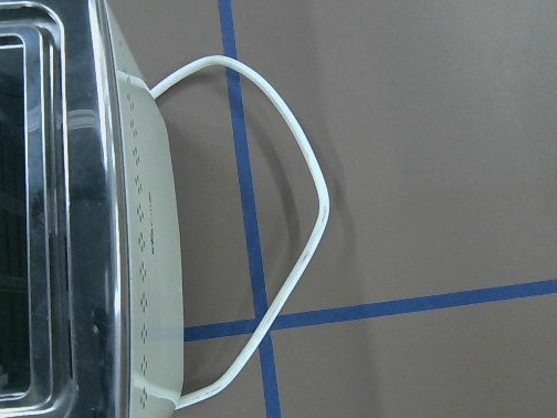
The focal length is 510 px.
Is the spot at (50, 56) at less than 40 centimetres from the camera? (Y/N) Answer: Y
Is the spot at (274, 345) at less than 90 centimetres from the camera? (Y/N) Answer: Y
Is the spot at (471, 56) at less than 65 centimetres from the camera? (Y/N) Answer: Y
Is the spot at (266, 8) at less than 80 centimetres from the camera? (Y/N) Answer: Y
Is the spot at (118, 16) at less than 20 centimetres from the camera? (Y/N) Answer: N
Is the spot at (336, 190) at less than 80 centimetres from the camera? (Y/N) Answer: Y
Camera distance of the spot at (105, 7), in cm? Roughly is fine. Answer: Somewhere near 23 centimetres.
The spot at (336, 190) from the spot at (118, 16), distance, in cm? Roughly is fine. Answer: Just about 22 centimetres.
